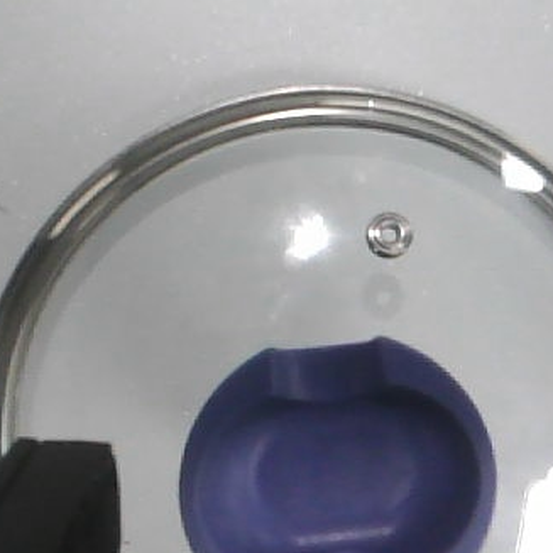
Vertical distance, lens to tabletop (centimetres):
21.6
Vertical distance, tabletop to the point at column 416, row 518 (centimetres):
5.1
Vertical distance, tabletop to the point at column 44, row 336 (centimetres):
0.0
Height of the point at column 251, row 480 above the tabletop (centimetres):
5.2
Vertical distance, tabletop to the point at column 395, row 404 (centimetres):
5.3
